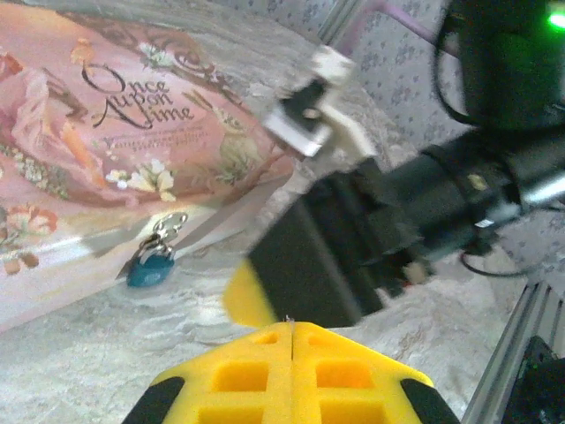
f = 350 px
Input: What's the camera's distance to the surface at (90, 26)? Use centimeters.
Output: roughly 25.1 cm
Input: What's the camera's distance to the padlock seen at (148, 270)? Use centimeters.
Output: roughly 22.3 cm
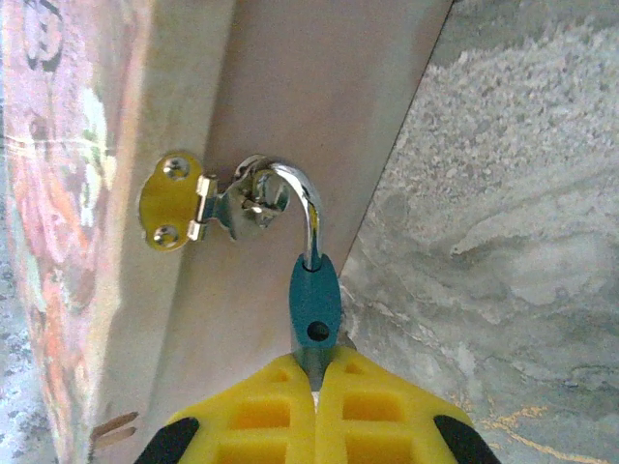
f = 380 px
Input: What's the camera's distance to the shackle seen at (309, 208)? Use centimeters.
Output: roughly 8.2 cm
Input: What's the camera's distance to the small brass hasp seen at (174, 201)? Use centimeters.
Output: roughly 7.8 cm
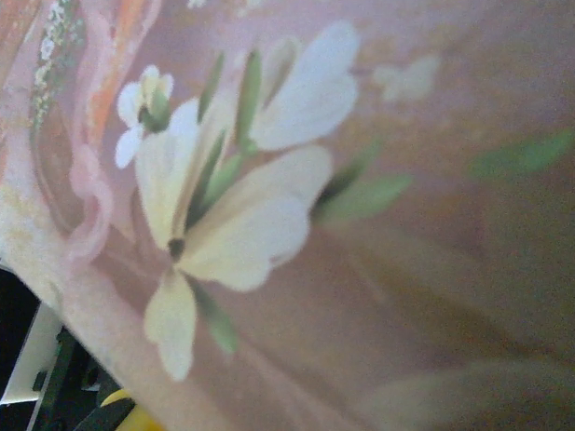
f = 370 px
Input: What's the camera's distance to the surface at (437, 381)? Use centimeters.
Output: roughly 5.3 cm
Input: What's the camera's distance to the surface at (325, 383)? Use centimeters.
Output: roughly 6.2 cm
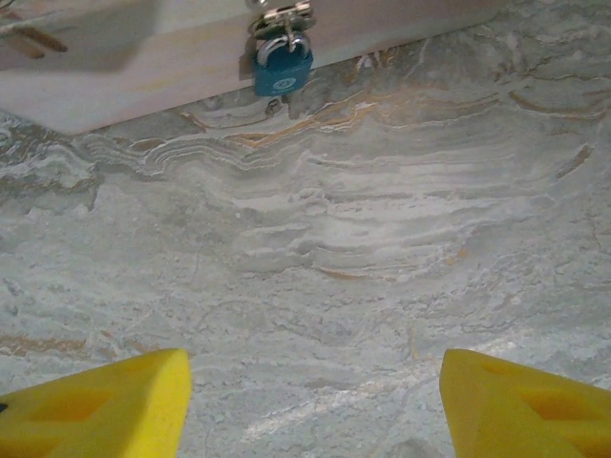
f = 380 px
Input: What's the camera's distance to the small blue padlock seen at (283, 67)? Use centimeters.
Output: roughly 14.6 cm
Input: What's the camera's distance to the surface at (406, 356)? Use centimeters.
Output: roughly 19.2 cm
